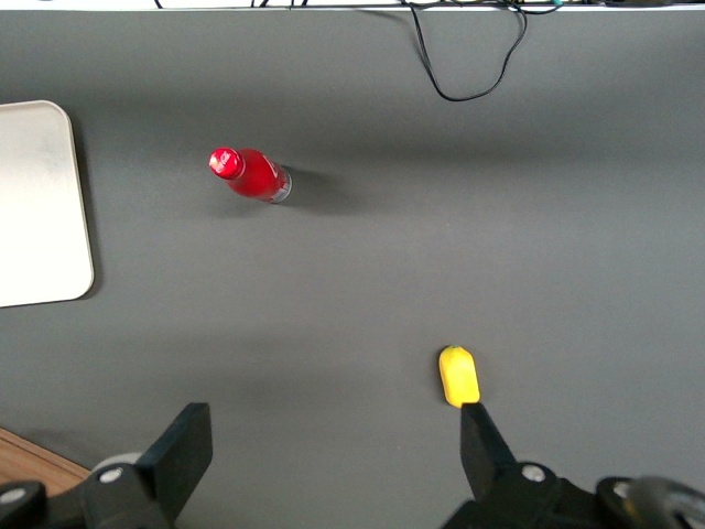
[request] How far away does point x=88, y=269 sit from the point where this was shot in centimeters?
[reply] 61.0 centimeters
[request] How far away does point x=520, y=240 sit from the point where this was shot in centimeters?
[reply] 60.5 centimeters
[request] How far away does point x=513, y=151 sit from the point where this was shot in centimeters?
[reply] 59.4 centimeters
